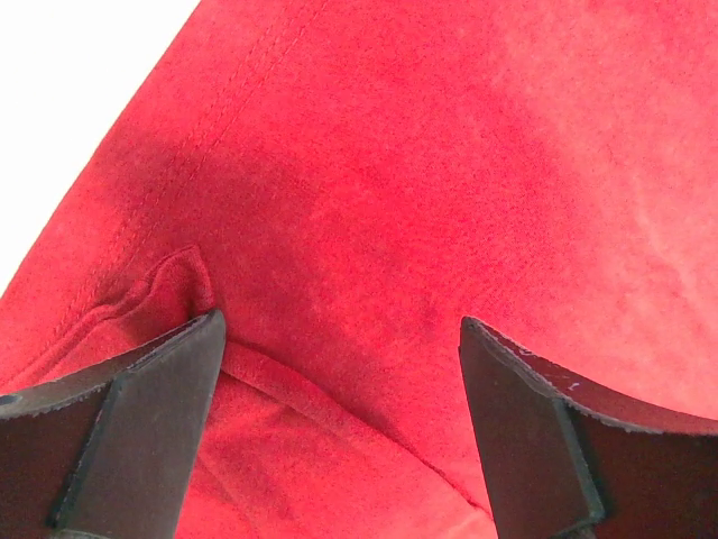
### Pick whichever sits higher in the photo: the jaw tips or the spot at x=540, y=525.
the jaw tips

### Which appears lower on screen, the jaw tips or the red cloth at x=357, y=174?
the jaw tips

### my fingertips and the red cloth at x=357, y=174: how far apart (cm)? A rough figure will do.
5

